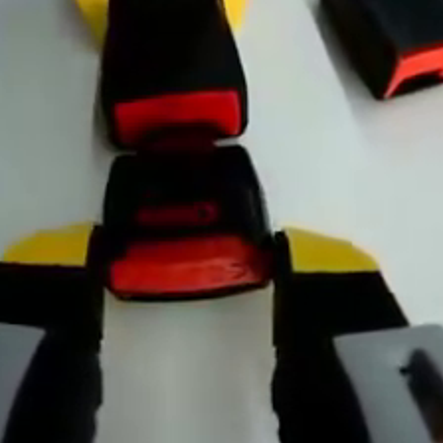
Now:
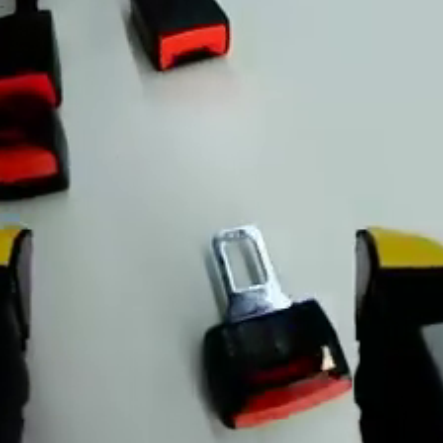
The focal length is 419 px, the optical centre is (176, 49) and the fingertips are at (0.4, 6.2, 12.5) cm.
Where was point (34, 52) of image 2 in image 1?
[200, 52]
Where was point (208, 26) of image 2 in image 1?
out of view
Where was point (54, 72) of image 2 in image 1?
[243, 86]
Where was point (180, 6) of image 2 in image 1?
[413, 11]
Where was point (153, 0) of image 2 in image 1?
out of view
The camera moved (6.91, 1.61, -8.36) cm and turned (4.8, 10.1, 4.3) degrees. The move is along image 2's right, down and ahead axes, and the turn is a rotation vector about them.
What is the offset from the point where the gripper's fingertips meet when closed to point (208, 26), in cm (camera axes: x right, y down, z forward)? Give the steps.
Match in image 1: out of view, so can't triangulate
Depth by eye ≈ 24.9 cm
Right of the camera = (x - centre x) * depth / focal length = (208 - 176) * 24.9 / 419 = 1.9 cm
Down from the camera = (y - centre y) * depth / focal length = (26 - 49) * 24.9 / 419 = -1.4 cm
From the fingertips = (right, down, depth) - fingertips = (1.9, -1.4, 24.9) - (0.4, 6.2, 12.5) = (1.5, -7.6, 12.4) cm
If I closed now, would that point be between the fingertips? no
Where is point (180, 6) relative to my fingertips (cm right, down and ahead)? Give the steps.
Match in image 1: (413, 11)
Lens distortion: too large to triangulate
Depth by eye ≈ 25.9 cm
Right of the camera = (x - centre x) * depth / focal length = (180 - 176) * 25.9 / 419 = 0.2 cm
Down from the camera = (y - centre y) * depth / focal length = (6 - 49) * 25.9 / 419 = -2.7 cm
From the fingertips = (right, down, depth) - fingertips = (0.2, -2.7, 25.9) - (0.4, 6.2, 12.5) = (-0.2, -8.9, 13.4) cm
If I closed now, would that point be between the fingertips? no
